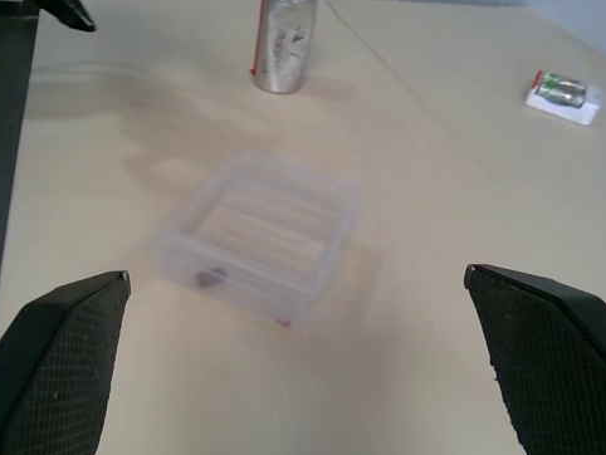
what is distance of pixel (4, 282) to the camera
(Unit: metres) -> Around 0.273 metres
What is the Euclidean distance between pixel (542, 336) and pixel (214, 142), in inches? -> Around 14.5 inches
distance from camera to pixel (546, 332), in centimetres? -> Around 7.9 centimetres
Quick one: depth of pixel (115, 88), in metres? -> Around 0.458 metres
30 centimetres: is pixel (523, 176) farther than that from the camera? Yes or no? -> Yes
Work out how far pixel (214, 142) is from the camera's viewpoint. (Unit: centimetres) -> Around 42.0 centimetres
